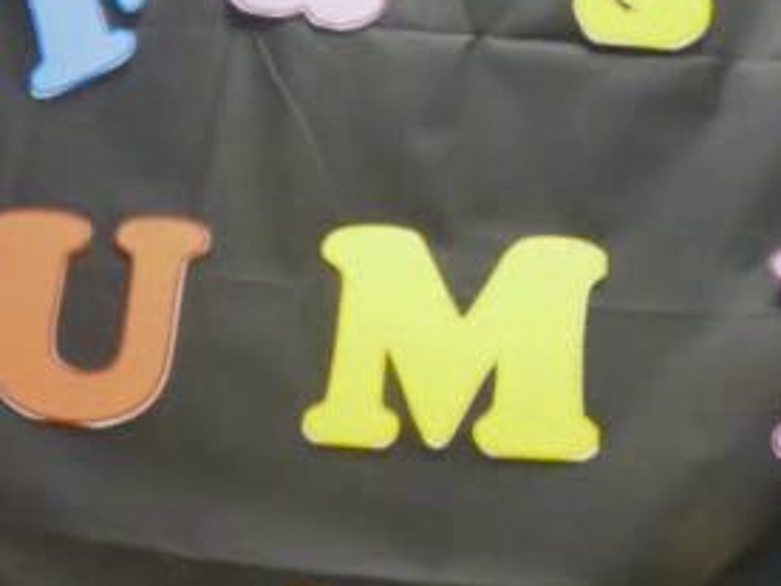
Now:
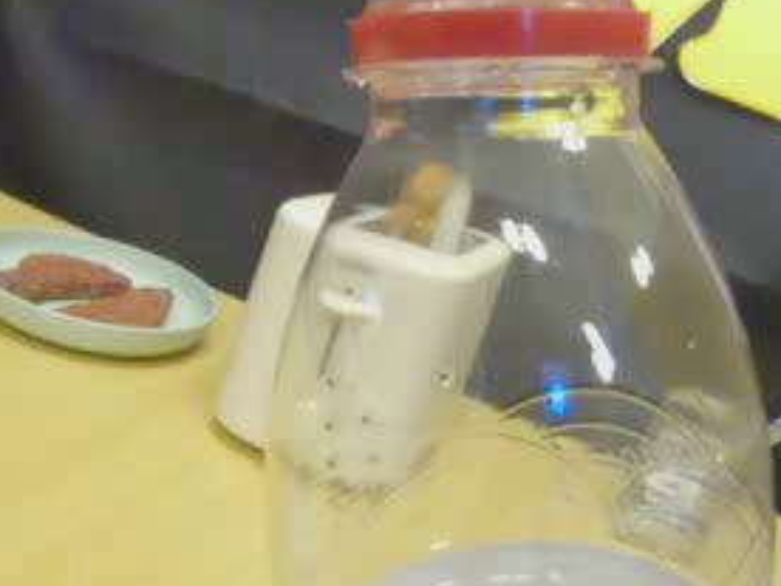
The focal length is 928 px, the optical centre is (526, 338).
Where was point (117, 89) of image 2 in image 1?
[54, 551]
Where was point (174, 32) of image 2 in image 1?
[81, 499]
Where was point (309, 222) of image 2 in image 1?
out of view
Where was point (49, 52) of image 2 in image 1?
out of view
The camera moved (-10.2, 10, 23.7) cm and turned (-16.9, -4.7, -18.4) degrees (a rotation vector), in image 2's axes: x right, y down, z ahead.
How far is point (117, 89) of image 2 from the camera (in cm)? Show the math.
In image 1: (54, 551)
Lens distortion: too large to triangulate
Estimated depth ≈ 86.0 cm
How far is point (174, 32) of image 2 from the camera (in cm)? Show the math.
In image 1: (81, 499)
Lens distortion: too large to triangulate
Estimated depth ≈ 85.0 cm
